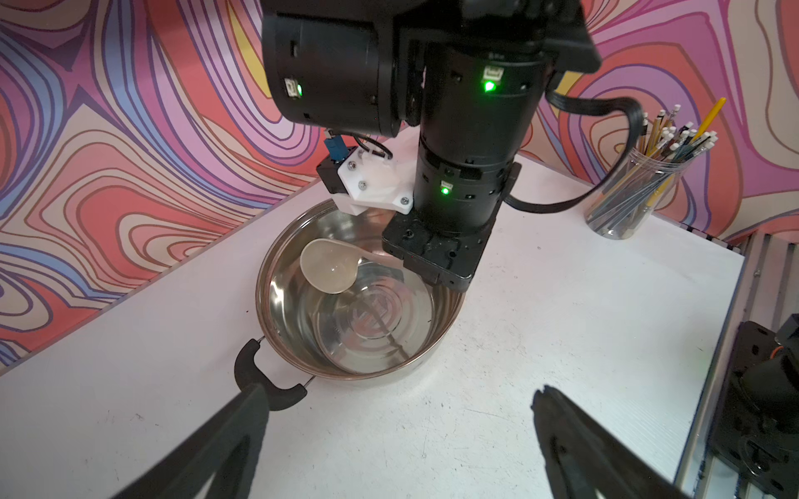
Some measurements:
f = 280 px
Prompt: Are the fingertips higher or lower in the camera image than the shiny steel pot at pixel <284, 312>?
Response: lower

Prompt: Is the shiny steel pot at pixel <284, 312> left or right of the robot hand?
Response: left

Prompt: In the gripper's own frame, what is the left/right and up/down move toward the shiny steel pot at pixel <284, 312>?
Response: left by 14.7 cm; down by 14.2 cm

